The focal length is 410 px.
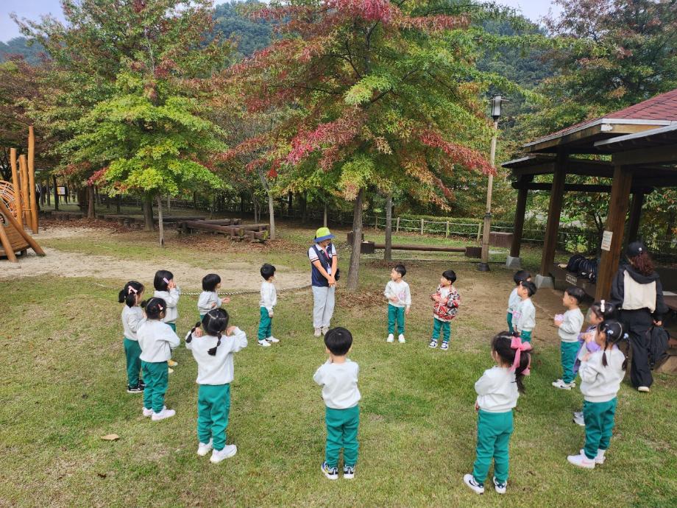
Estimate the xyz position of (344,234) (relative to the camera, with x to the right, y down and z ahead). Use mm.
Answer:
(334, -1041, 21656)

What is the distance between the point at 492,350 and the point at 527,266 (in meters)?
11.4

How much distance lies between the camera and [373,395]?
15.3 ft

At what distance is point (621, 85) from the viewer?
16047mm

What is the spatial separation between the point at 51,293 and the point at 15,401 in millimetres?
4474

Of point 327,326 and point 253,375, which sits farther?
point 327,326

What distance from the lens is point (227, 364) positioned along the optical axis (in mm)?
3494

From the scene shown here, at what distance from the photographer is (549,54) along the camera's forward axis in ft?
54.9

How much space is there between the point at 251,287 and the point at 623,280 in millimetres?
7223

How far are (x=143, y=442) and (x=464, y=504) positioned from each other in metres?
2.86

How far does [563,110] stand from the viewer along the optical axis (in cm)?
1600

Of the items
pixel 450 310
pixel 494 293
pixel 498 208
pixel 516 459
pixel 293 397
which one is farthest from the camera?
pixel 498 208

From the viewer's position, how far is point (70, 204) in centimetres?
3897

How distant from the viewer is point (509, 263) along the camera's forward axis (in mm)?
12867

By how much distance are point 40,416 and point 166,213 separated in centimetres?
2660

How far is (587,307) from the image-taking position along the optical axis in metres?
8.59

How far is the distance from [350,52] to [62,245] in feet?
41.3

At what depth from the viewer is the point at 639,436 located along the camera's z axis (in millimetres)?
4027

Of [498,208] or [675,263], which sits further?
[498,208]

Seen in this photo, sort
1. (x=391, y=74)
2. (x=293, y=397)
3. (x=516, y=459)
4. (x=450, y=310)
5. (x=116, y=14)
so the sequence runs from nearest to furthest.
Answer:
(x=516, y=459)
(x=293, y=397)
(x=450, y=310)
(x=391, y=74)
(x=116, y=14)

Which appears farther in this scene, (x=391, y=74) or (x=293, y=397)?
(x=391, y=74)

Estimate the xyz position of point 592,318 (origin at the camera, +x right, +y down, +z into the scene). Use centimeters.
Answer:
(248, 63, 396)

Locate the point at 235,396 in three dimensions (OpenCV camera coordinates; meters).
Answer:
(-1.16, 1.62, 4.60)
